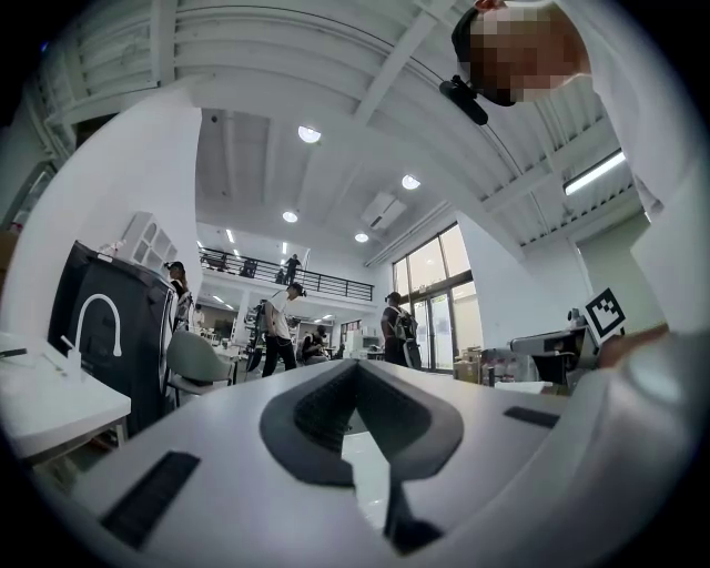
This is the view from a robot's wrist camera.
farther from viewpoint the surface at (419, 245) vs the surface at (392, 148) = The surface at (419, 245)
the surface at (482, 304) range from camera = 3.32 meters
d(the surface at (392, 148), the surface at (391, 223)) = 4.83 meters
